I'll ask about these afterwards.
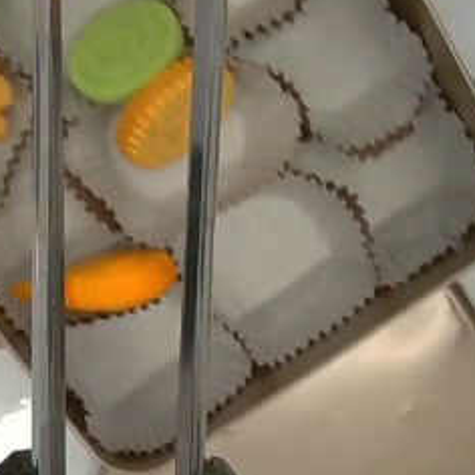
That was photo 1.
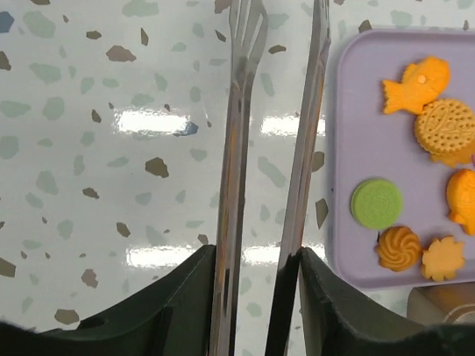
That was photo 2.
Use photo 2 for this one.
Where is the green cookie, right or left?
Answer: Right.
